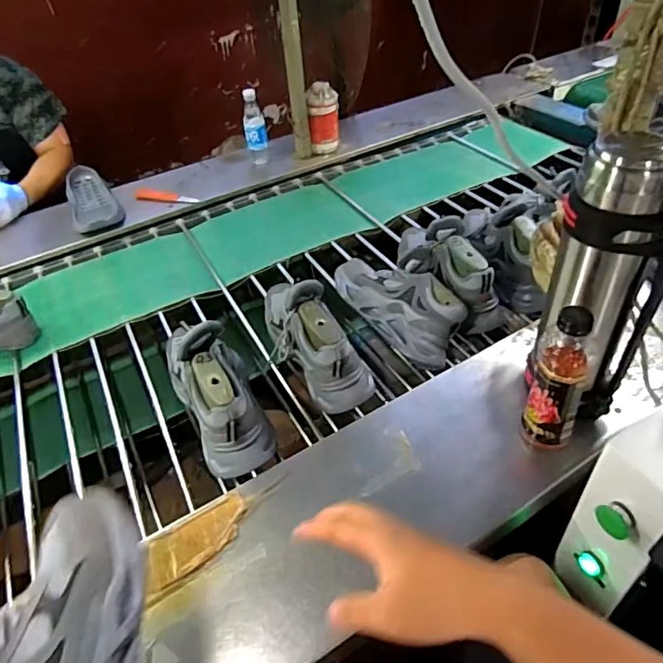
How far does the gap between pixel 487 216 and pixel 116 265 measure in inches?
33.15

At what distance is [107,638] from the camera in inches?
18.05

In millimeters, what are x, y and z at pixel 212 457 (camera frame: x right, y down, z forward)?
(-173, 181, 761)

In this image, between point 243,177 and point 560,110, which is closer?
point 243,177

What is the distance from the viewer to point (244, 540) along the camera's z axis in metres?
0.675

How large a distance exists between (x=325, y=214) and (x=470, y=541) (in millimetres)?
860

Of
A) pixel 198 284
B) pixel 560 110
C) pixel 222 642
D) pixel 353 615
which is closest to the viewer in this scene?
pixel 353 615

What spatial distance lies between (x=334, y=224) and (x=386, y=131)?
0.494m

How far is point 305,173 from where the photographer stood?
145.7cm

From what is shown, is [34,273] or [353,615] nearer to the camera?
[353,615]

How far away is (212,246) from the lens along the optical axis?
1226 millimetres

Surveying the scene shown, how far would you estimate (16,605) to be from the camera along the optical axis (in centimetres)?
44.3

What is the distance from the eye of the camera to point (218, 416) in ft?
2.335

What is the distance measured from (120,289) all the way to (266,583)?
74.0 cm

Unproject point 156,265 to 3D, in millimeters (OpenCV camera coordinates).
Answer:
(-405, -158, 1174)

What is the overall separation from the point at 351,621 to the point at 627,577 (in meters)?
0.453

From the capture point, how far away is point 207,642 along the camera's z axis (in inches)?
24.11

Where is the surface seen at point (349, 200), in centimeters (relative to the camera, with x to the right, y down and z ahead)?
(4.9, -35.4, 132.7)

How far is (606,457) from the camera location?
57.5cm

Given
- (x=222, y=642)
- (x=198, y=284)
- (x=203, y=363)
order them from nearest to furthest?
(x=222, y=642)
(x=203, y=363)
(x=198, y=284)

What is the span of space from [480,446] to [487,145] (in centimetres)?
112.7

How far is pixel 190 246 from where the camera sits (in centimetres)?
122.5

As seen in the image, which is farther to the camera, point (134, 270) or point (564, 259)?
point (134, 270)
